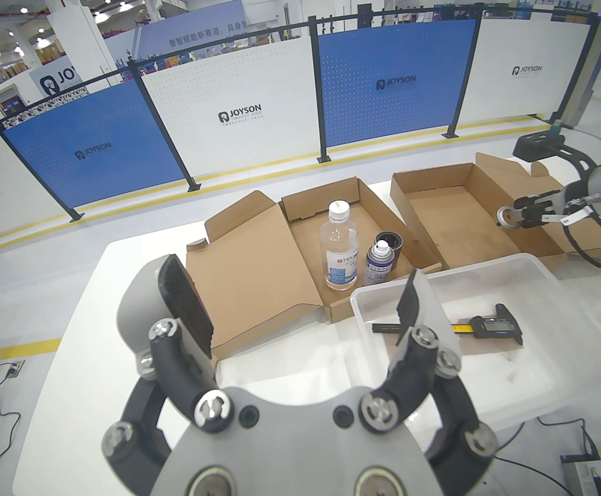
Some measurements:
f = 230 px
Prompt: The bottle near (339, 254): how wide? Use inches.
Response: 2.5 in

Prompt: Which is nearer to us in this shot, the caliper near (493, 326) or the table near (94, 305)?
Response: the caliper

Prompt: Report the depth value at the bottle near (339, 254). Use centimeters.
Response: 37.0 cm

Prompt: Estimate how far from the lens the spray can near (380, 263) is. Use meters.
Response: 0.366 m

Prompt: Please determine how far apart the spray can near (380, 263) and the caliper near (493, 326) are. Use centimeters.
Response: 20.7 cm

